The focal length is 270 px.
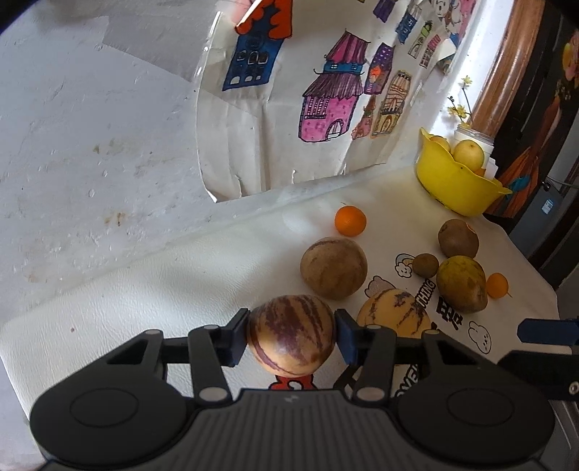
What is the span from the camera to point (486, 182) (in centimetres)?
34.7

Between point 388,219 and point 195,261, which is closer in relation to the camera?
point 195,261

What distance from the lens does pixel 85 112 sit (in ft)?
0.296

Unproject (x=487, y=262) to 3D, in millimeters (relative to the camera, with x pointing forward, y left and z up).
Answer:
(353, -318, -18)

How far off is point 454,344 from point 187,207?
0.187 metres

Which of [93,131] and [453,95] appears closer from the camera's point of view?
[93,131]

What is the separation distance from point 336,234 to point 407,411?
0.229 metres

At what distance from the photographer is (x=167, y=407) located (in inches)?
1.99

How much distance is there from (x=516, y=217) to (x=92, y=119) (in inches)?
65.12

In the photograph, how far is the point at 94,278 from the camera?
5.67 inches

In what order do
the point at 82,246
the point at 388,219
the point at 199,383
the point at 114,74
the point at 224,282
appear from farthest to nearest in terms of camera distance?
the point at 388,219 → the point at 224,282 → the point at 82,246 → the point at 114,74 → the point at 199,383

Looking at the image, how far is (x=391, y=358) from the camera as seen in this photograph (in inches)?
3.01

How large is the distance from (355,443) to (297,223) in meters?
0.231

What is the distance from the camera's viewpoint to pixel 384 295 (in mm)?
167

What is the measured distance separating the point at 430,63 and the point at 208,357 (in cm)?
45.4

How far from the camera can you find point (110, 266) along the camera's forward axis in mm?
155

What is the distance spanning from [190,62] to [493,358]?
362mm

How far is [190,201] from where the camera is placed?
18.7cm

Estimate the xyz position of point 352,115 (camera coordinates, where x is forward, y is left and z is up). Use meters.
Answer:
(0.245, -0.061, 0.139)

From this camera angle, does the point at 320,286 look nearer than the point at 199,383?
No

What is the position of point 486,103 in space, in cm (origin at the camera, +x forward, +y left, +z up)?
(41.3, -43.4, 32.9)

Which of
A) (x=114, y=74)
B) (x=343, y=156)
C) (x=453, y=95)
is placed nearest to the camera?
(x=114, y=74)

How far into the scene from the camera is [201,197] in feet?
0.635
